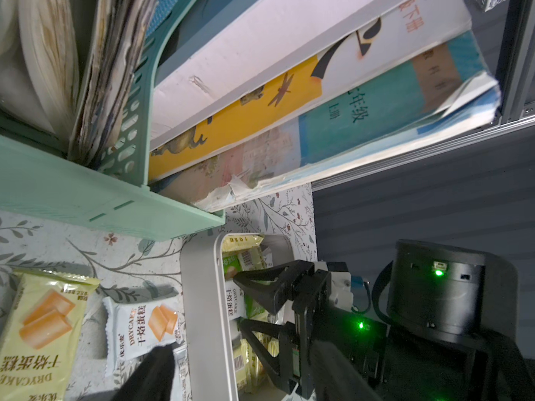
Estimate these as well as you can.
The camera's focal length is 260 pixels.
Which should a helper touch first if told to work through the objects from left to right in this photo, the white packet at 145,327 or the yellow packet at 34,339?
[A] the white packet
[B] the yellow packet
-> B
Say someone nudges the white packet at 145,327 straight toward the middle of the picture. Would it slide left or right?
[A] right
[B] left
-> A
